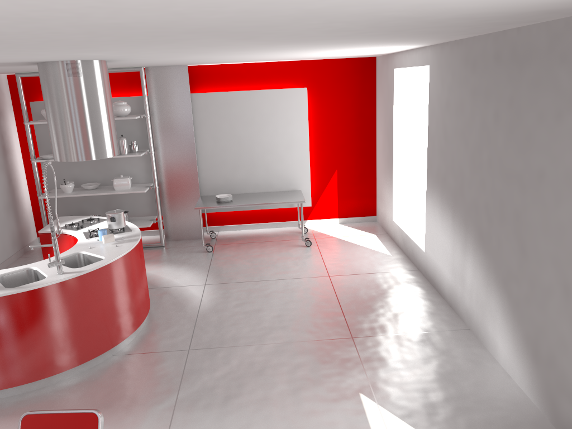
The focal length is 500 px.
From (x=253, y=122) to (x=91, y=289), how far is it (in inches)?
155

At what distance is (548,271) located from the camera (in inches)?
128

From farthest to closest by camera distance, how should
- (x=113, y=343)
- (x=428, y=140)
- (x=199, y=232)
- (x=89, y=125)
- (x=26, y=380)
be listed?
(x=199, y=232) → (x=428, y=140) → (x=89, y=125) → (x=113, y=343) → (x=26, y=380)

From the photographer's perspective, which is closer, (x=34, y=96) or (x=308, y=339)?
(x=308, y=339)

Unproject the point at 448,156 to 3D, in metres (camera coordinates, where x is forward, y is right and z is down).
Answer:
(4.87, 1.60, -0.57)

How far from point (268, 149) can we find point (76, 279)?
4.02 meters

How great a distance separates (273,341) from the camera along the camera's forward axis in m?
4.59

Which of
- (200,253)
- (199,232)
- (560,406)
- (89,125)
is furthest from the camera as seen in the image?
(199,232)

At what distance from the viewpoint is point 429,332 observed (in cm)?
460

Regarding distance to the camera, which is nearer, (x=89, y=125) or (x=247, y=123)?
(x=89, y=125)

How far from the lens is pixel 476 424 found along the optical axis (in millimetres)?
3375

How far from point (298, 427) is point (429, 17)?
2722 millimetres

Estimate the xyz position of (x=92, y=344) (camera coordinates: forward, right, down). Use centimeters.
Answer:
(423, -165, 111)

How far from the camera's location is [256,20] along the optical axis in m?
2.34

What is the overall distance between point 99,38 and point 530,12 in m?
2.33

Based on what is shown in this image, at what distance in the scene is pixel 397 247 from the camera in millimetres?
6891

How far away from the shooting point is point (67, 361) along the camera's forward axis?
4095 mm

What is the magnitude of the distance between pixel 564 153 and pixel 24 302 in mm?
3930

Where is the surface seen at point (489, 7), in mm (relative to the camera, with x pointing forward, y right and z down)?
(2277, 936, -951)

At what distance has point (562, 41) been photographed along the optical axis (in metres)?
2.96

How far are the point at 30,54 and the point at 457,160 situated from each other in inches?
146

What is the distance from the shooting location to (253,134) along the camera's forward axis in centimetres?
741

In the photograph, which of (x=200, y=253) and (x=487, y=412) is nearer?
(x=487, y=412)
